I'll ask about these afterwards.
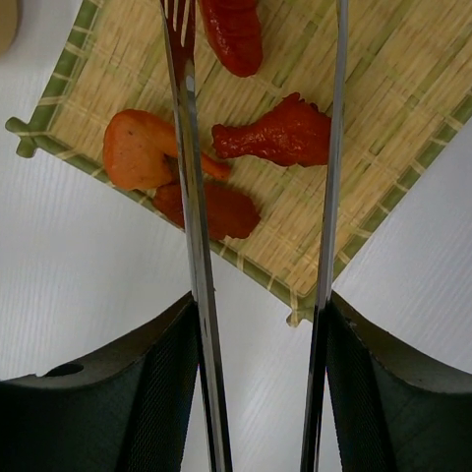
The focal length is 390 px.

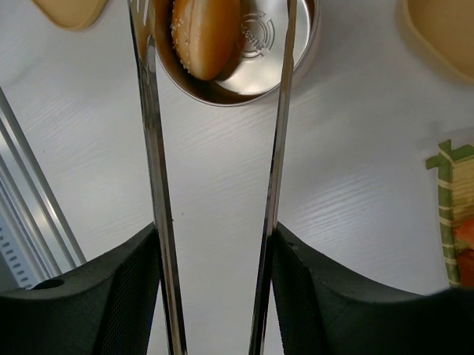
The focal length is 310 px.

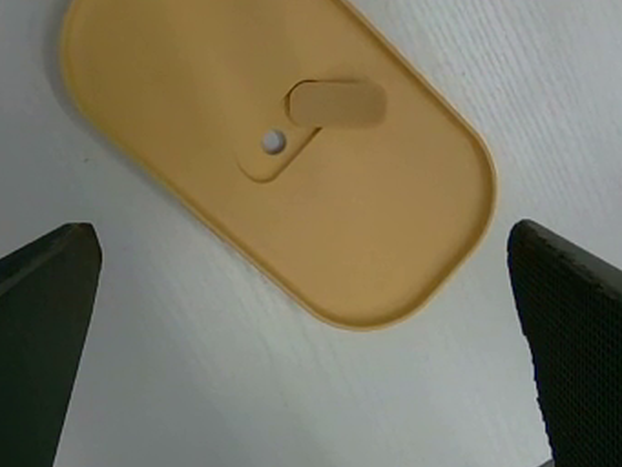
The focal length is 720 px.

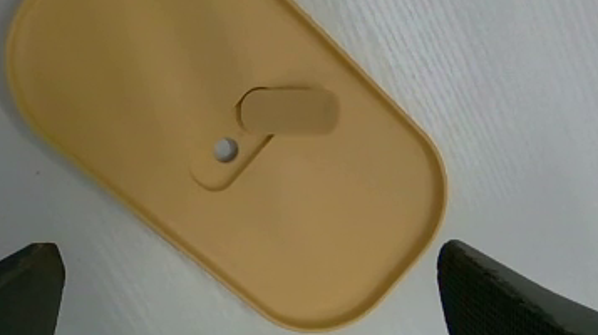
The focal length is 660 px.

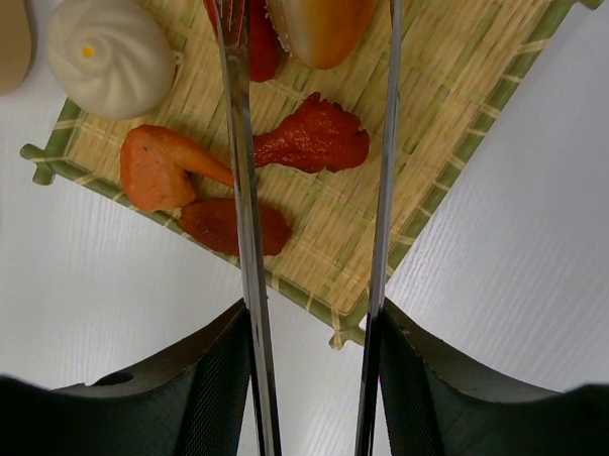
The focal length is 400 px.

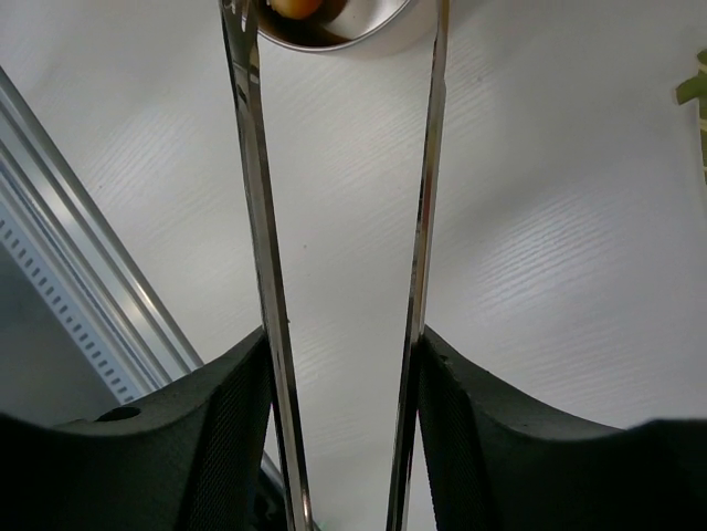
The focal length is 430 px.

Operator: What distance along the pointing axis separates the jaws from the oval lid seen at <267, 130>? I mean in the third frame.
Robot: About 10.8 centimeters.
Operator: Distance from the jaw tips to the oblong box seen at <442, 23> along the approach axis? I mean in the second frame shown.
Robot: Something like 13.7 centimeters.
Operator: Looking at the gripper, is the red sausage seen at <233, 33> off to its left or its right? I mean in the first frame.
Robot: My answer: left.
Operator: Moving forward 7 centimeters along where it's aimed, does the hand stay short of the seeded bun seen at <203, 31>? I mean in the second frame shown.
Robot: yes
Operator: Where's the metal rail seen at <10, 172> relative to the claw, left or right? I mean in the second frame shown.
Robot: Going by the photo, left.
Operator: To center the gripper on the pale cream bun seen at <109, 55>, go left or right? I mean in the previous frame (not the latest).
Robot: The pale cream bun seen at <109, 55>? left.
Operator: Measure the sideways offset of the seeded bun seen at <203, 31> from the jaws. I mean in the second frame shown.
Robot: It's 0.9 centimeters to the left.
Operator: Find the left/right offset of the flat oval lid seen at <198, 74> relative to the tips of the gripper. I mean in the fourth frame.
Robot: About 1.8 centimeters to the left.
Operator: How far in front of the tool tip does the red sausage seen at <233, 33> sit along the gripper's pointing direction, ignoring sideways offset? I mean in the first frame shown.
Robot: Roughly 12.1 centimeters ahead of the tips.
